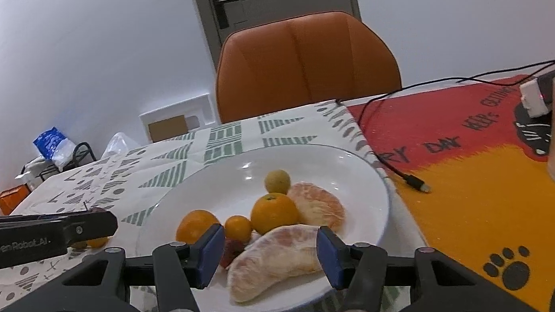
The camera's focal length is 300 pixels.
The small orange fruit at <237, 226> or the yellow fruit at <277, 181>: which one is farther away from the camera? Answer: The yellow fruit.
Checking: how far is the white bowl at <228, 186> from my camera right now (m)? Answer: 0.311 m.
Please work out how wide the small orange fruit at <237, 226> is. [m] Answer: 0.023 m.
